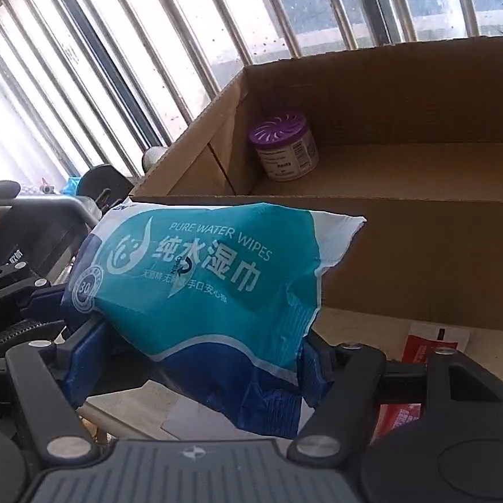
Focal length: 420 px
Relative to the photo, should the purple round container at [282, 140] be pushed down or up so it arrives at the blue wipes pack? down
To bring the cardboard box at [427, 135] to the purple round container at [282, 140], is the motion to the right or to the left in the image? left
The camera is staying still. Which way should the red toothpaste tube move so it's centred from side to side in the photo? left
